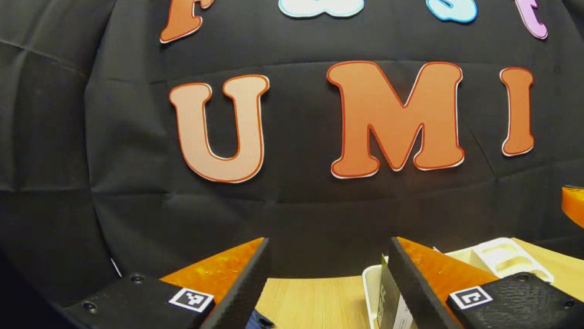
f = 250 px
Can you tell how far pixel [480, 242] is from the camera?
59.6 centimeters
Camera distance of pixel [311, 304]?
61.0 centimeters
What's the spatial distance between pixel [311, 304] and pixel [483, 217]?
58.9 centimeters
So how far away from us is pixel [483, 217] in this picture?
58.0 centimeters
Camera-to-pixel [493, 24] range?
47.1 centimeters
Depth reading at pixel [291, 274]?
77.0 centimeters
